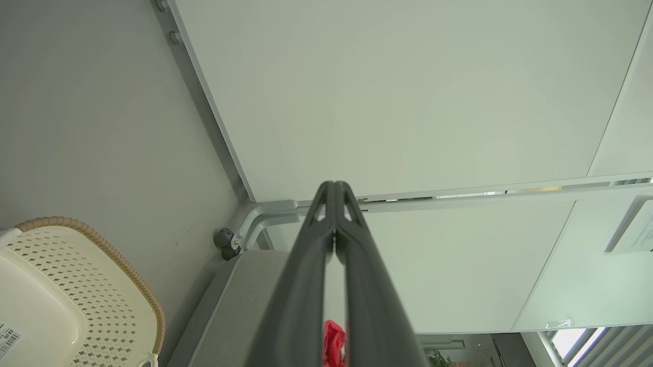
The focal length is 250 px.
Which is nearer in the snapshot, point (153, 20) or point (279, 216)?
point (153, 20)

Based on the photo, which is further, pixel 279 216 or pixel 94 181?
pixel 279 216

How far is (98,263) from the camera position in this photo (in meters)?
0.353

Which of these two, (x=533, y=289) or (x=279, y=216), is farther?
(x=533, y=289)

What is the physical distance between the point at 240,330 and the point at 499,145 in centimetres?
85.8

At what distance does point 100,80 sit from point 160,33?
252mm

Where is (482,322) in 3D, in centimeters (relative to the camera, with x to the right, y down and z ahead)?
(81.8, 77.7, 126.8)

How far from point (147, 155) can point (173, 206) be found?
14.8 cm

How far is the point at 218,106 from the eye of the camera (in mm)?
749

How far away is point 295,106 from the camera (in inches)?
28.69

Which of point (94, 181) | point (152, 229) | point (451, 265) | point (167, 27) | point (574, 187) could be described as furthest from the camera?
point (451, 265)

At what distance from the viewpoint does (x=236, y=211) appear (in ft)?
3.110

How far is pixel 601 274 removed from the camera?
101.4cm

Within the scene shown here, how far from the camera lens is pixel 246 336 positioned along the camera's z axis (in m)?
0.541

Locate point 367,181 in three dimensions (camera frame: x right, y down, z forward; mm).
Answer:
(140, 22, 853)

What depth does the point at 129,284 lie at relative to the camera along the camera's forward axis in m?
0.380

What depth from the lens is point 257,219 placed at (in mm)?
952

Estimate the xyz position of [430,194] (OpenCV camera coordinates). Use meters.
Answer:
(0.361, 0.067, 0.858)

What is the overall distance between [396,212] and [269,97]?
0.587 metres

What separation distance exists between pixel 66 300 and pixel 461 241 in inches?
44.16

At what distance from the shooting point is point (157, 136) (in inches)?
24.29

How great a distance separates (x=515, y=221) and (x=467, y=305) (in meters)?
0.551

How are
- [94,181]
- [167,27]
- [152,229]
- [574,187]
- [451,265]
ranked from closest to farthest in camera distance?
[94,181]
[152,229]
[167,27]
[574,187]
[451,265]
